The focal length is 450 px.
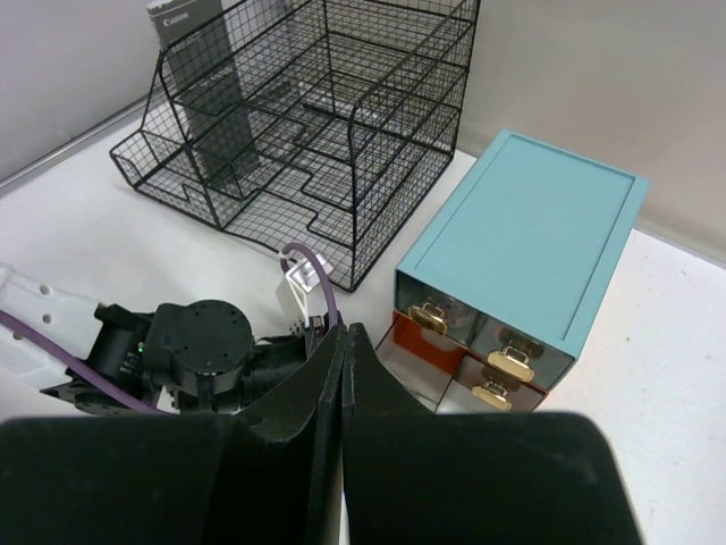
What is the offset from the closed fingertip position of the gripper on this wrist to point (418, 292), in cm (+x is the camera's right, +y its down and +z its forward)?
(5.2, -0.4, 24.9)

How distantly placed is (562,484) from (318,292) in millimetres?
464

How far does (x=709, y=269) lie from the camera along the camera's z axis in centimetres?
55.6

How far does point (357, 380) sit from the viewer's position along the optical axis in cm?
9.4

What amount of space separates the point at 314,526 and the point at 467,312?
0.32 metres

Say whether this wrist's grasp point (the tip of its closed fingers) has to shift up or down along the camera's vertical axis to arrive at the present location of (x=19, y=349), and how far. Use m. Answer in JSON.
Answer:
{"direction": "down", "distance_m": 0.028}

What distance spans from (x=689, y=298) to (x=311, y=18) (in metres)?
0.65

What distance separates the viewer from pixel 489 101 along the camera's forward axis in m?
0.63

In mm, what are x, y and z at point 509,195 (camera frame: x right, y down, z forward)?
(141, -78, 438)

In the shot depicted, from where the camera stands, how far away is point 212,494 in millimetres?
31

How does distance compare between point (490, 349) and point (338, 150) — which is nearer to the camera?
point (490, 349)

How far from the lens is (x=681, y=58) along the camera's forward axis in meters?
0.46

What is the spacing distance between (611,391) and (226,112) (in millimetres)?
575

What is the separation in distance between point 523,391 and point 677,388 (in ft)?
0.65

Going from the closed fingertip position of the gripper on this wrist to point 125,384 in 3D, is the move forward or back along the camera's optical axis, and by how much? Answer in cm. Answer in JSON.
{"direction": "forward", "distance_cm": 17.3}

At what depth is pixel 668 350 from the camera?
494 millimetres

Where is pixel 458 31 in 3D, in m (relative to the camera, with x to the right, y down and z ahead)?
(0.119, -0.312, 0.567)

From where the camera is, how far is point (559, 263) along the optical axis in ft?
1.27

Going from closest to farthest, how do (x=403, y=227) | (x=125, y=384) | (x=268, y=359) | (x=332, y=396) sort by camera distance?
(x=332, y=396), (x=125, y=384), (x=268, y=359), (x=403, y=227)

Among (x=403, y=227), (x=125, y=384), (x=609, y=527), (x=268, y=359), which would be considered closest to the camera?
(x=609, y=527)

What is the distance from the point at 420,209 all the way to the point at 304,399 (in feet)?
1.86

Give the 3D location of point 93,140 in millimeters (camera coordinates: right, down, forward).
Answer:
(-463, -231, 756)

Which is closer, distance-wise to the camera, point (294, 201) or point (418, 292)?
point (418, 292)

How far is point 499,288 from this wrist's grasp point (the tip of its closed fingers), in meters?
0.25

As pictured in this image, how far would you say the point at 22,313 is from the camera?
28.8 cm

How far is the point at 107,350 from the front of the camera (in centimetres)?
31.8
